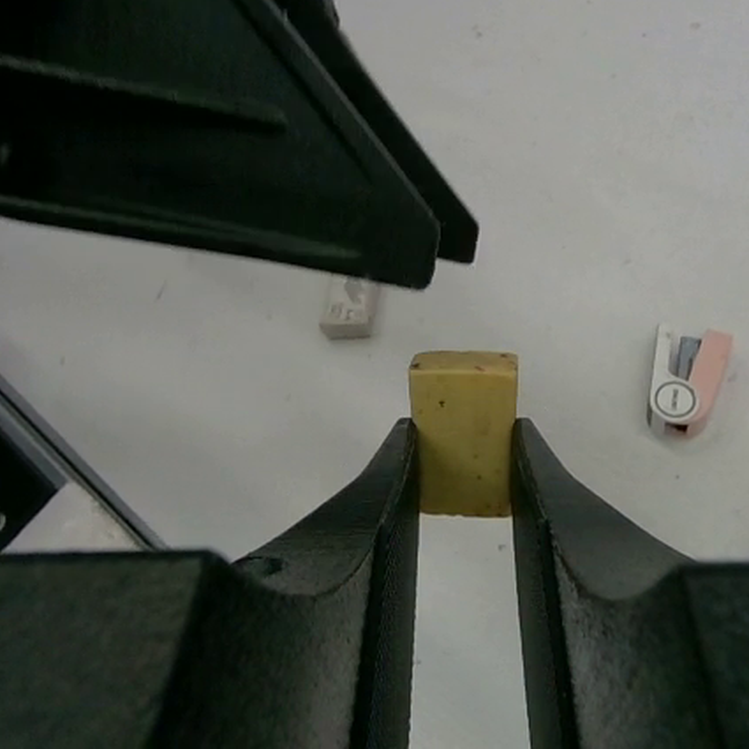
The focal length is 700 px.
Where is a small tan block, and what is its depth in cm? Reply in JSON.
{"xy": [462, 392], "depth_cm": 13.8}
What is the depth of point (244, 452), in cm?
42.8
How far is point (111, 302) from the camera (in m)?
0.516
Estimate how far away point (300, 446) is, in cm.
42.3
